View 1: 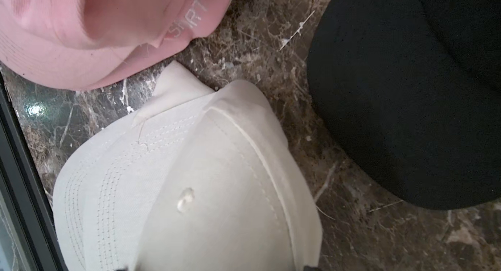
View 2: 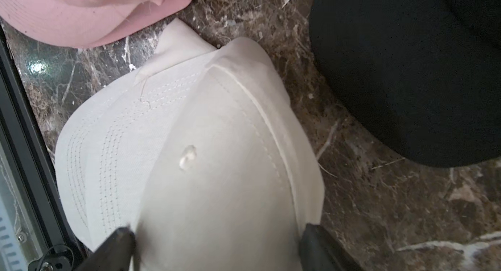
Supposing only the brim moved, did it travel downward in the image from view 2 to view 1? yes
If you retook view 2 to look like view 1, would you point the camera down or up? up
